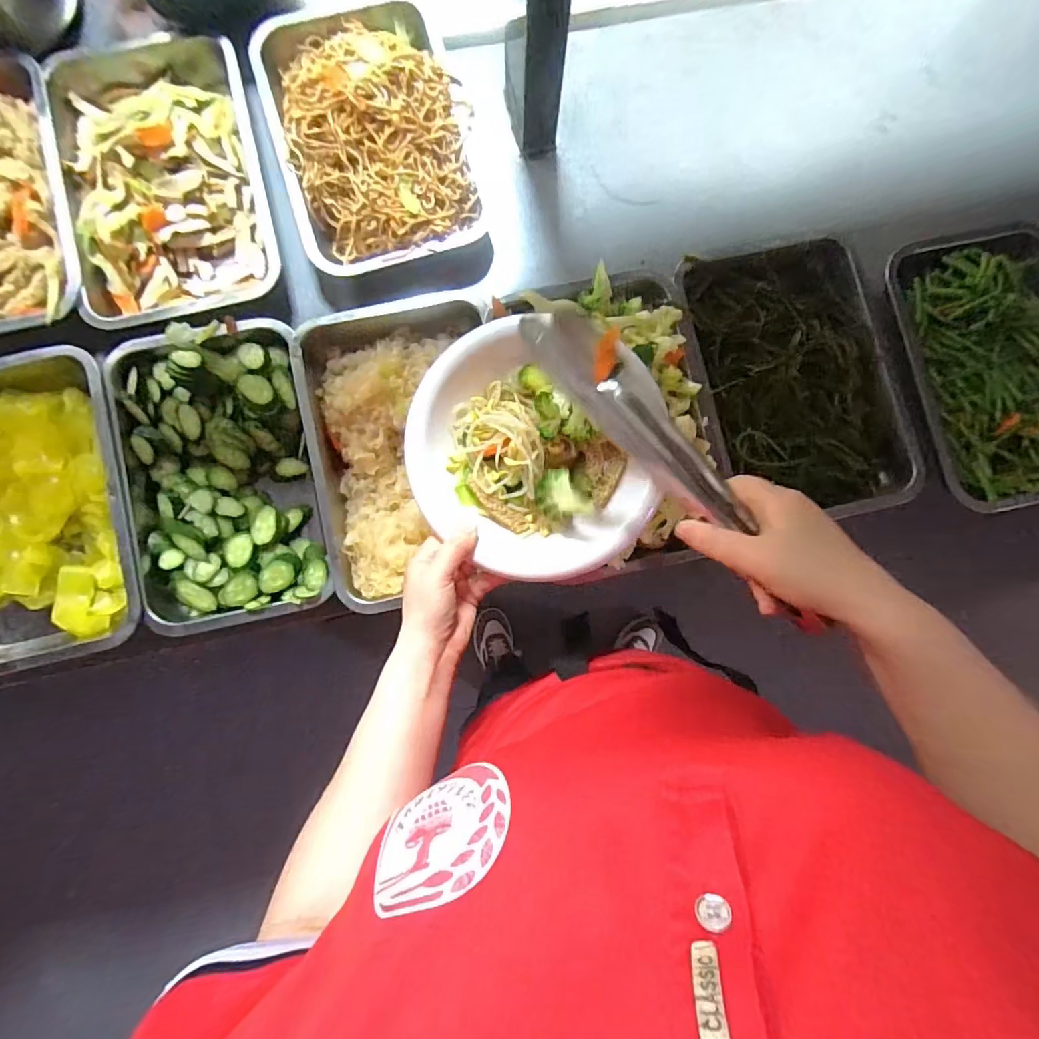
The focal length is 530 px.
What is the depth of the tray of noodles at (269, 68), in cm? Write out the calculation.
Opposite edges: (334, 11), (408, 297)
Real size ~ 31.5 cm
Size in the image = sqrt((408 - 334)**2 + (297 - 11)**2) = 295 px
Depth = focal length * real size / size in the image = 530 * 31.5 / 295 = 56.6 cm
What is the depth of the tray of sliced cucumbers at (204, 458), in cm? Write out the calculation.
Opposite edges: (183, 322), (230, 626)
Real size ~ 31.9 cm
Size in the image = sqrt((230 - 183)**2 + (626 - 322)**2) = 308 px
Depth = focal length * real size / size in the image = 530 * 31.9 / 308 = 54.9 cm
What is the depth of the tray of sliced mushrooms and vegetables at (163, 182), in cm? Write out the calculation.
Opposite edges: (133, 40), (187, 316)
Real size ~ 29.7 cm
Size in the image = sqrt((187 - 133)**2 + (316 - 40)**2) = 281 px
Depth = focal length * real size / size in the image = 530 * 29.7 / 281 = 56.0 cm
